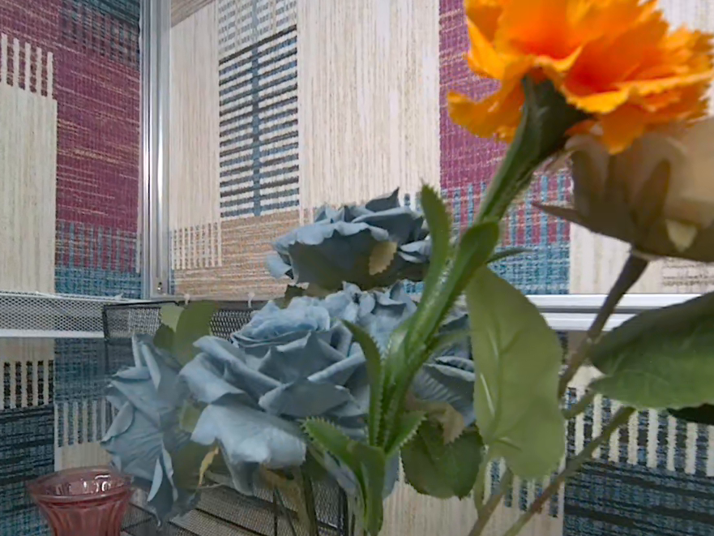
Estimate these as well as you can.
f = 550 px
Question: the depth at the spot at [63, 205]?
Answer: 79.0 centimeters

Question: The spot at [644, 142] — depth?
Answer: 16.1 centimeters

Question: So how far away from us is the spot at [261, 368] in this picture?
Answer: 21.6 centimeters

Question: Tell me how far into the scene the spot at [265, 453] sits, measured from the camera.
Answer: 20.2 centimeters

Question: The spot at [63, 506] or the spot at [113, 323], which one's closer?
Answer: the spot at [63, 506]

Question: How far away does the spot at [25, 486] sit from the point where this was shot?
Answer: 71.3 centimeters

Question: What is the Euclidean distance between the spot at [63, 506] and the spot at [113, 323]?
Answer: 30.8 centimeters

Question: how far apart the spot at [265, 453] and the spot at [63, 205]
Answer: 72.2 centimeters

